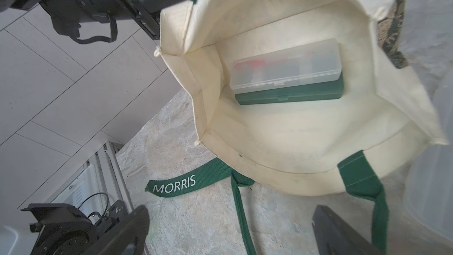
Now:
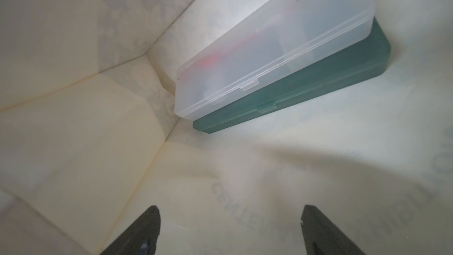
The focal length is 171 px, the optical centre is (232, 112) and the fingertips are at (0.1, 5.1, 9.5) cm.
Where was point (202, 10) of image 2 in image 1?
[260, 34]
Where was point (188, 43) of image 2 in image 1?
[244, 48]
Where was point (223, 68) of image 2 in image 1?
[266, 70]
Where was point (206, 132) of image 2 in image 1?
[239, 103]
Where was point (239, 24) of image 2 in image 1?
[281, 49]
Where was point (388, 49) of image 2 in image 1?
[343, 88]
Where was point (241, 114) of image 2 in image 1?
[267, 97]
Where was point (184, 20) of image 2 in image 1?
[247, 34]
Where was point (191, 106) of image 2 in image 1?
[241, 85]
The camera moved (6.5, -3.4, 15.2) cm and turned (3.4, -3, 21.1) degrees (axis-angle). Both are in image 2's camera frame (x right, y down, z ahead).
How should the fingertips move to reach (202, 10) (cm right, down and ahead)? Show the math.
Same point in image 1: (260, 34)
Lens distortion: small, but non-square pixels can throw off triangulation
Depth by eye ≈ 21.1 cm
Right of the camera ≈ -3.7 cm
Down from the camera ≈ -11.7 cm
Offset = (right, down, depth) - fingertips = (-3.7, -11.7, 21.1) - (0.1, 5.1, 9.5) = (-3.8, -16.8, 11.6) cm
If I closed now, would that point be between the fingertips? no
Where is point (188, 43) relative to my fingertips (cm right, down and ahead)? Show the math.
Same point in image 1: (244, 48)
Lens distortion: small, but non-square pixels can throw off triangulation
Depth by eye ≈ 24.4 cm
Right of the camera ≈ -6.2 cm
Down from the camera ≈ -9.1 cm
Offset = (right, down, depth) - fingertips = (-6.2, -9.1, 24.4) - (0.1, 5.1, 9.5) = (-6.3, -14.2, 14.9) cm
If I closed now, would that point be between the fingertips? no
